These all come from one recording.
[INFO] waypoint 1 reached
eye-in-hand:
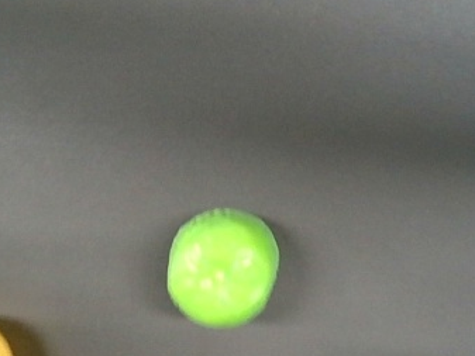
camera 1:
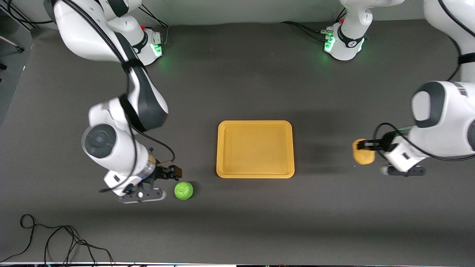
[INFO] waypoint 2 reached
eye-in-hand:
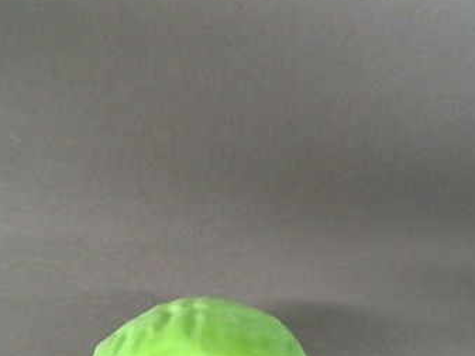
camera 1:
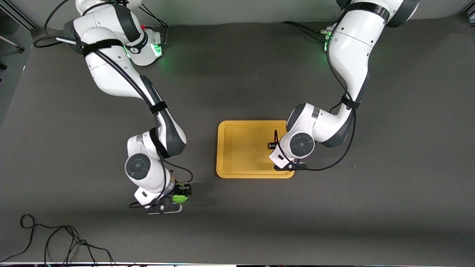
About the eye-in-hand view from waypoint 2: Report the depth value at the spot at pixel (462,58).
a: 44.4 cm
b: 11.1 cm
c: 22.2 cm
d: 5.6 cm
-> c
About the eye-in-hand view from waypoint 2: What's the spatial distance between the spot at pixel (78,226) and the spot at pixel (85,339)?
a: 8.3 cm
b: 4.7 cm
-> b
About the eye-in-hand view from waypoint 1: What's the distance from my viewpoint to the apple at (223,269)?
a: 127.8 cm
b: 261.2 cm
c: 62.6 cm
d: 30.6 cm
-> d
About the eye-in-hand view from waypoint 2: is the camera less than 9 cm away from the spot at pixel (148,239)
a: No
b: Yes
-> a
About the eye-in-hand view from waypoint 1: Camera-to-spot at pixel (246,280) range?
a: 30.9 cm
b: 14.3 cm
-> a
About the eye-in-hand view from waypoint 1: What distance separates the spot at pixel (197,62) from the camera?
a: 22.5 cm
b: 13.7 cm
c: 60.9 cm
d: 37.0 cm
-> d
